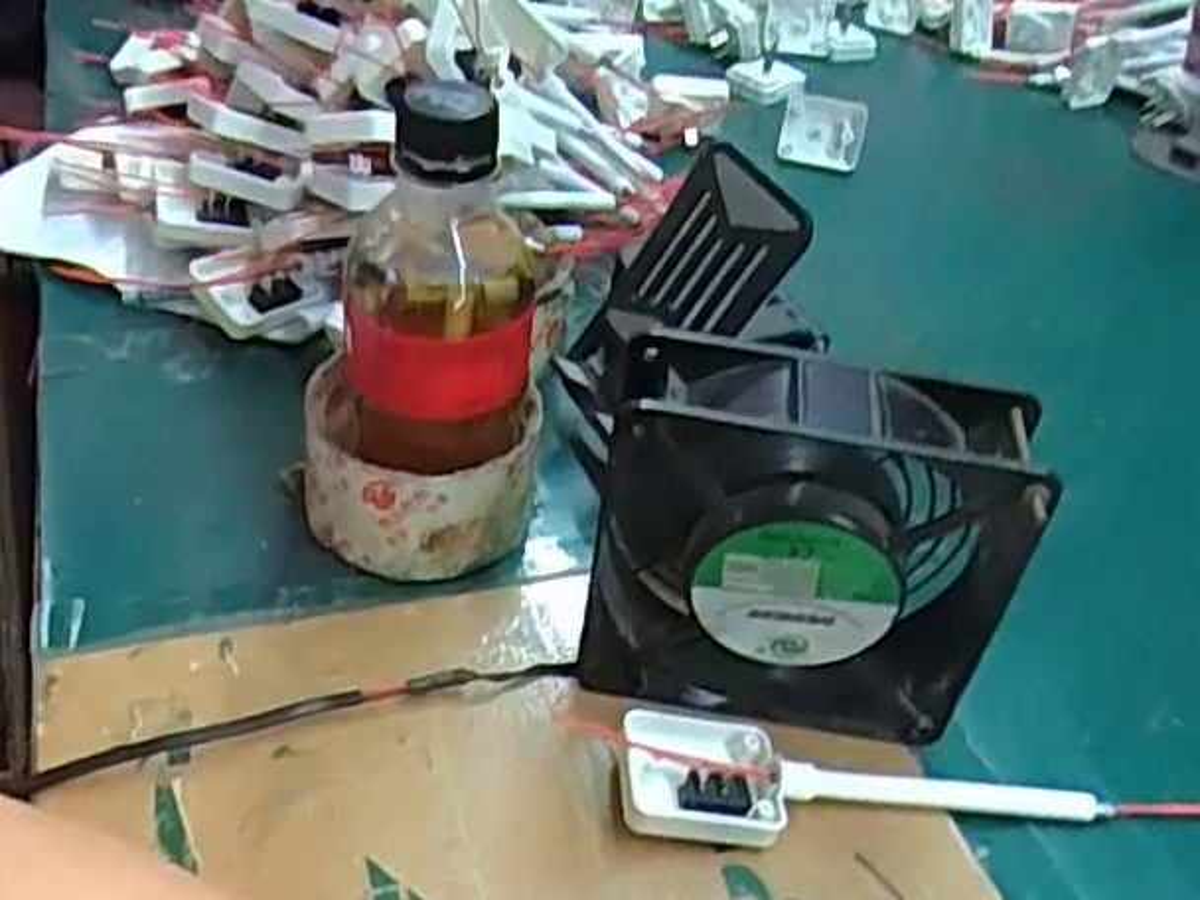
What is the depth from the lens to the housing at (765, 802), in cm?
35.9
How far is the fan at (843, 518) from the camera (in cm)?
35.8
